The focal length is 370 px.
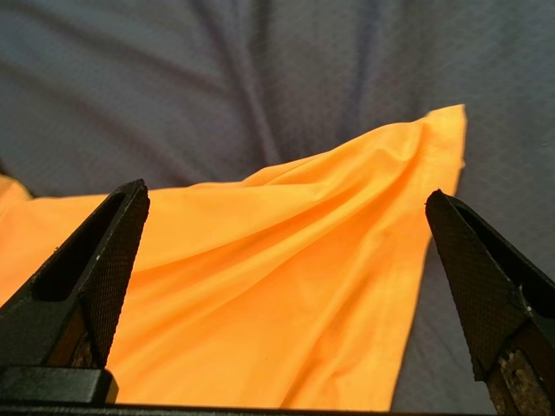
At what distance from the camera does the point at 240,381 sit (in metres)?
0.287

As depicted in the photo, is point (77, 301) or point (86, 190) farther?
point (86, 190)

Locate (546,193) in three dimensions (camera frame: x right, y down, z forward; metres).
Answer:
(0.171, -0.009, 0.243)

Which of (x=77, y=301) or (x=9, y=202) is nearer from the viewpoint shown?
(x=77, y=301)

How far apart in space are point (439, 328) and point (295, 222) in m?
0.121

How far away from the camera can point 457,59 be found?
25.2cm

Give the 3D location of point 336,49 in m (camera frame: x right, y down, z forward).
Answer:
(0.042, -0.114, 0.269)

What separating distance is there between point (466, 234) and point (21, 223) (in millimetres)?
378

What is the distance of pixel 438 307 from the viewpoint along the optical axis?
25.5 centimetres

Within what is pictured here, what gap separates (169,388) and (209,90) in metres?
0.247

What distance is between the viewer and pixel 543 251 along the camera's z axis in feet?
0.807

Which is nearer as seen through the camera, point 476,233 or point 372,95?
point 476,233

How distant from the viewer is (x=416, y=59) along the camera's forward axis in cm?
25.6

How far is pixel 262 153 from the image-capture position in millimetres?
279

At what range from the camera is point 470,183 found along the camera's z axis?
252 mm

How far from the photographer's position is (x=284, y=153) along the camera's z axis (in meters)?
0.277

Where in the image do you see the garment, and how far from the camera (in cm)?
(266, 277), 28.4 cm

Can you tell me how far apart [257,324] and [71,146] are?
0.232 meters
